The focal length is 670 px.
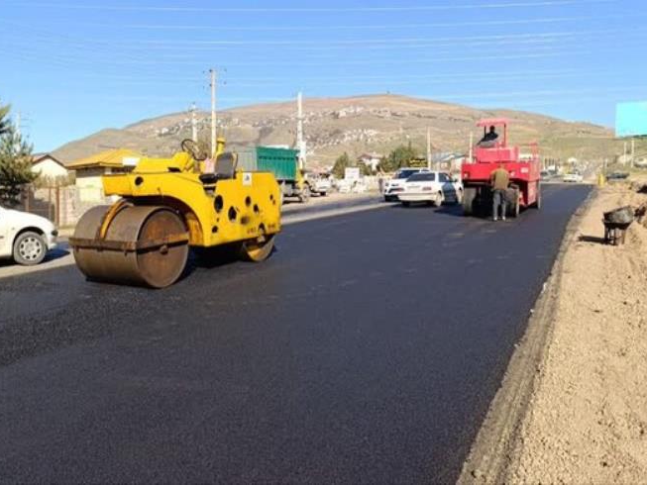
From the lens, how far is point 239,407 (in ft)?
15.8

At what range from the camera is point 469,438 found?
431 cm

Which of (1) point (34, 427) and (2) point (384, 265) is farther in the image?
(2) point (384, 265)

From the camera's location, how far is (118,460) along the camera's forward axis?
12.9 feet

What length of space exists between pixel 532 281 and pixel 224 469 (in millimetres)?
7177

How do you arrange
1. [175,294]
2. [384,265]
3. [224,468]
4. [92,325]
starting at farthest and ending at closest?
[384,265] → [175,294] → [92,325] → [224,468]

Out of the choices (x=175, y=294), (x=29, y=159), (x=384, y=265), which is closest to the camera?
(x=175, y=294)

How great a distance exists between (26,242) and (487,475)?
10531 mm

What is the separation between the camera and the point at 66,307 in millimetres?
8177

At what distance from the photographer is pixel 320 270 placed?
11088mm

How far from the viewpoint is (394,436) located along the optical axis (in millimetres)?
4334

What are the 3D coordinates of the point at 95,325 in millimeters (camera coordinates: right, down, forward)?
(-2513, 912, 7273)

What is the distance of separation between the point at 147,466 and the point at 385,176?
193 ft

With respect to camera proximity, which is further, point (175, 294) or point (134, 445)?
point (175, 294)

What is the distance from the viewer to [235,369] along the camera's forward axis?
571 cm

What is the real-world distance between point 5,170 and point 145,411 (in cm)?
1900

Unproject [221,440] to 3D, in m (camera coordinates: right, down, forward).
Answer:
(-0.65, 1.27, 4.24)

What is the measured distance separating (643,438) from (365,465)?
1852mm

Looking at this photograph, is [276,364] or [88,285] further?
[88,285]

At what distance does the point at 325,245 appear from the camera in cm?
1456

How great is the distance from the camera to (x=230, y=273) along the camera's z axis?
10.8 metres

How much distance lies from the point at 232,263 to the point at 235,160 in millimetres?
2140

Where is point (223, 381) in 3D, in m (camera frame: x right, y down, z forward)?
(-0.81, 1.13, 5.39)
